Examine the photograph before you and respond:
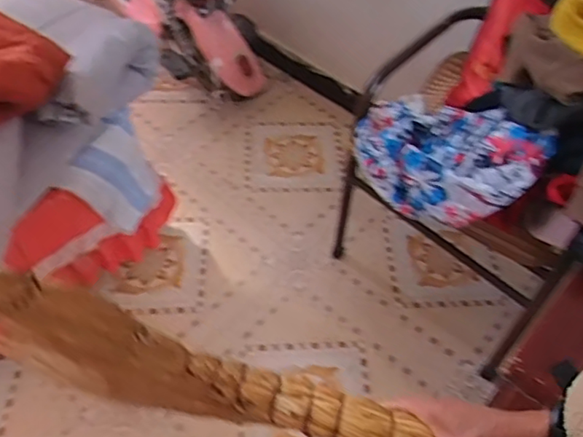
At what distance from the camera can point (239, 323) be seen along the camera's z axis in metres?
1.493

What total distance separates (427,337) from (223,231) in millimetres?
645

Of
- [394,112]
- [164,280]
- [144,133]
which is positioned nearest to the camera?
[394,112]

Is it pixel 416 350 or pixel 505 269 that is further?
pixel 505 269

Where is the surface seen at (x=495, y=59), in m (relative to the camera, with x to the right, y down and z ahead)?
(0.455, -0.356, 1.259)

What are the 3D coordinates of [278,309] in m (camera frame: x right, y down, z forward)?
(-0.035, 0.241, 1.531)

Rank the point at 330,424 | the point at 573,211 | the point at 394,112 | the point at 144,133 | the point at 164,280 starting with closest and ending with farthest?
the point at 330,424
the point at 573,211
the point at 394,112
the point at 164,280
the point at 144,133

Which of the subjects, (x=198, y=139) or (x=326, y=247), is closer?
(x=326, y=247)

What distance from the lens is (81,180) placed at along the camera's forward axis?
4.038 ft

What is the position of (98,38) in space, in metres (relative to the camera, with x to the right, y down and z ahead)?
(-0.383, -0.358, 1.172)

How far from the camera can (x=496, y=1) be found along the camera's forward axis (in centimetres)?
131.4

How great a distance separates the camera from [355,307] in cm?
153.3

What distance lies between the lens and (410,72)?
62.07 inches

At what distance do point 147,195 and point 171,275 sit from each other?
308 millimetres

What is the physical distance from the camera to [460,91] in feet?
4.343

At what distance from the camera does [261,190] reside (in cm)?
178.0

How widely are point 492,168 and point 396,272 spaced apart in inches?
24.51

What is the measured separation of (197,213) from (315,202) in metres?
0.352

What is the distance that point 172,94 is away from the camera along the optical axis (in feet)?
6.683

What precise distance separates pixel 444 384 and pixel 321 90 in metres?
1.156

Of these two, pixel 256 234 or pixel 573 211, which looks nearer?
pixel 573 211

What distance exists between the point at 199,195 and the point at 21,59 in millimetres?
858

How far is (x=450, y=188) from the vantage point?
1069 mm
